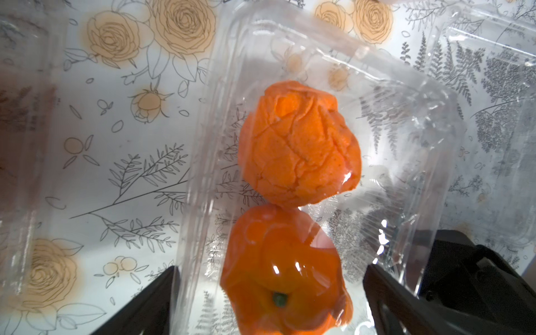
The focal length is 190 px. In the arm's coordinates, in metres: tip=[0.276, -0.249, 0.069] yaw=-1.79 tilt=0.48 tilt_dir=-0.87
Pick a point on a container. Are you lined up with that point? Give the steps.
Container: pixel (378, 221)
Spot straight below the gripper: (271, 272)
Offset right in the image ≈ 0.120 m
Offset up in the image ≈ -0.007 m, ignoring height (the point only appears above the landing spot because of the viewpoint)
Image right, in the arm's axes = (cos(yaw), sin(yaw)) = (cos(-1.79), sin(-1.79)) = (-0.217, -0.976)
Image up, in the arm's axes = (-sin(yaw), cos(yaw)) = (0.976, -0.217)
Move = offset right · image right + offset up · image up = 0.120 · (-0.217, -0.976) + (-0.007) · (0.976, -0.217) = (-0.033, -0.116) m
New position = tip + move = (0.276, -0.249) + (-0.033, -0.116) = (0.243, -0.365) m
Length of the move = √((-0.033)² + (-0.116)²) = 0.121 m
Lined up (within 0.02 m)? 0.121 ≥ 0.02, so no
